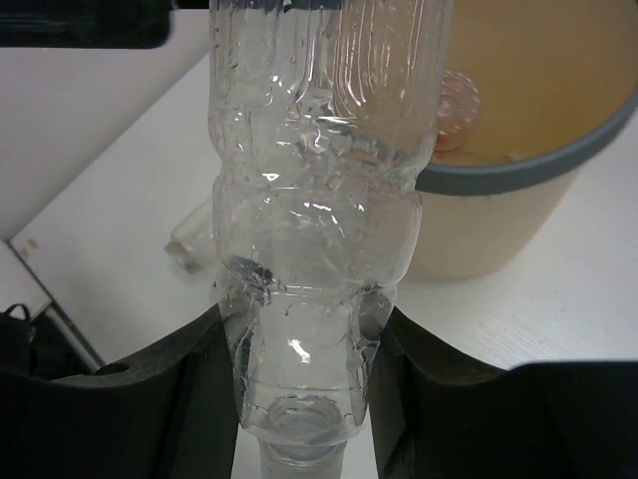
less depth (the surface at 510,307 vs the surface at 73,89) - The surface at 510,307
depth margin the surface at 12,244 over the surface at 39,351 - 16 centimeters
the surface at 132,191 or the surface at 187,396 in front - The surface at 187,396
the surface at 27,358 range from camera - 44 centimeters
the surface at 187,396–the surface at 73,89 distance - 72 centimeters
